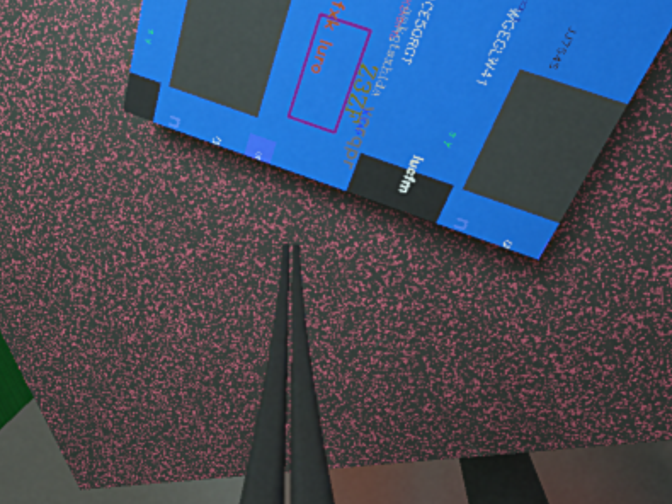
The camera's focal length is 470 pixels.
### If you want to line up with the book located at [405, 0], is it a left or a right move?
Right.

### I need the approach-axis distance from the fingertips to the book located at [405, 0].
11.5 cm.

